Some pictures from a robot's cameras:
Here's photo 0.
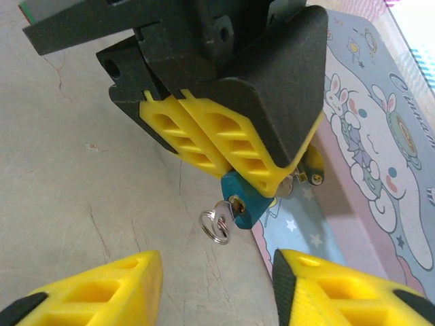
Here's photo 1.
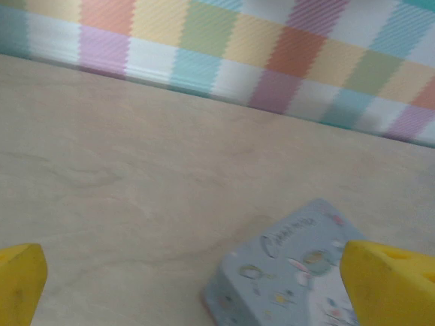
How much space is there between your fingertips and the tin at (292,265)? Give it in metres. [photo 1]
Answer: 0.218 meters.
